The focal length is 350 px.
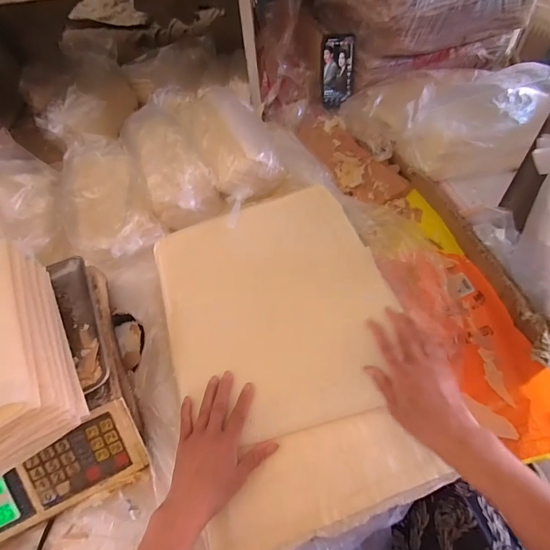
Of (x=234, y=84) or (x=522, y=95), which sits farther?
(x=234, y=84)

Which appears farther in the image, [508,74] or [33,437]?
[508,74]

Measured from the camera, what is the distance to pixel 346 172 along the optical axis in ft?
2.437

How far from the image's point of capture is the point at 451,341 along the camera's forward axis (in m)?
0.537

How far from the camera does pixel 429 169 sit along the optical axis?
2.088 feet

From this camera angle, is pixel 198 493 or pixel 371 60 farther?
pixel 371 60

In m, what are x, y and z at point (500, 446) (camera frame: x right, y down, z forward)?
(0.216, 0.163, 0.345)

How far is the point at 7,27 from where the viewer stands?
1017 mm

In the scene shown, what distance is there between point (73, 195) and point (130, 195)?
0.442 feet

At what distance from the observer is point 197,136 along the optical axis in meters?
0.686

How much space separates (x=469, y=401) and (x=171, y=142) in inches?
25.86

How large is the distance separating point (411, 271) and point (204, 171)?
1.348 ft

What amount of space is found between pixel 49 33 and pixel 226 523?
1339mm

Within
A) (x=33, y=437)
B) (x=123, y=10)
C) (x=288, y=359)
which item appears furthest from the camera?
(x=123, y=10)

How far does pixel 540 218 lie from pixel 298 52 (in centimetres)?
76.5

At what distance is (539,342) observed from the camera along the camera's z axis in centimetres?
44.4

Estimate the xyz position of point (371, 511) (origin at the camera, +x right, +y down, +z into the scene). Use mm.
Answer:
(104, 256, 395)

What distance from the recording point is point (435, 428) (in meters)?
0.358

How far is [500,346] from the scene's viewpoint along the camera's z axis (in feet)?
1.798

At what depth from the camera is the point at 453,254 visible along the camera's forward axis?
0.640m

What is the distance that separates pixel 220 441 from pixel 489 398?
38.8 centimetres

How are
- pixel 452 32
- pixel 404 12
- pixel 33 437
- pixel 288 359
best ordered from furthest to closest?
1. pixel 452 32
2. pixel 404 12
3. pixel 288 359
4. pixel 33 437

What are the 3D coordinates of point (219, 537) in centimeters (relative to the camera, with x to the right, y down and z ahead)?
(-6.1, 28.6, 39.5)
